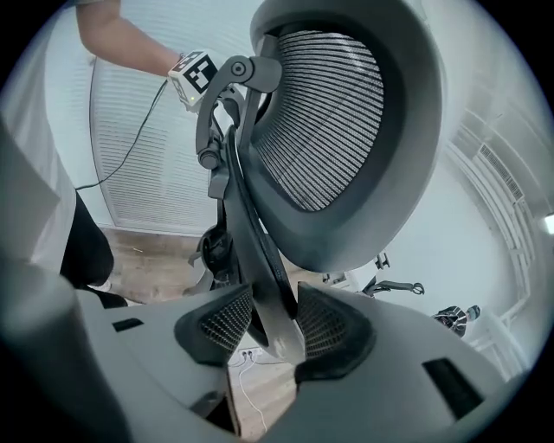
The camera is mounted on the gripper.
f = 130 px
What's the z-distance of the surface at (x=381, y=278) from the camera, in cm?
The surface at (x=381, y=278) lies at roughly 205 cm from the camera.
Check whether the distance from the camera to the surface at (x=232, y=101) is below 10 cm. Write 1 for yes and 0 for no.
0
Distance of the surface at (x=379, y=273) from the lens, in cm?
Judging by eye, the surface at (x=379, y=273) is 210 cm from the camera.
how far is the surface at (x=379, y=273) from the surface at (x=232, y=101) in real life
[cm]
As the crow flies, the surface at (x=232, y=101) to the surface at (x=379, y=273) is 314 cm.
